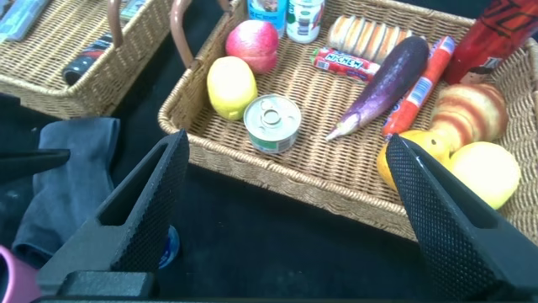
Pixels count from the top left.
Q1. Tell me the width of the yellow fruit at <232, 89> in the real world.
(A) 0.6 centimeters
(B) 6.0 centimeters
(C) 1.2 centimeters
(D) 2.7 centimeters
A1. B

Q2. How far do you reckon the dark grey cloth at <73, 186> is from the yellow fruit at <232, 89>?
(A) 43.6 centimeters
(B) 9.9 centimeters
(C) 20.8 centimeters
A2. C

